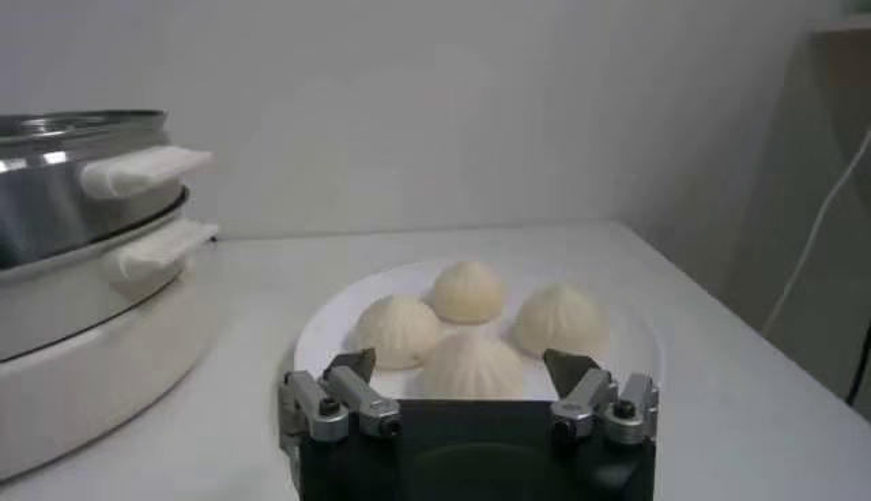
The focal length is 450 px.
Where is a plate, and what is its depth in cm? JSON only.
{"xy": [630, 356], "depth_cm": 37.8}
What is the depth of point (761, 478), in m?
0.27
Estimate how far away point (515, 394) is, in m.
0.32
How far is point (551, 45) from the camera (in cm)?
62.7
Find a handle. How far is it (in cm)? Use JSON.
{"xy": [119, 176], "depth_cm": 29.0}
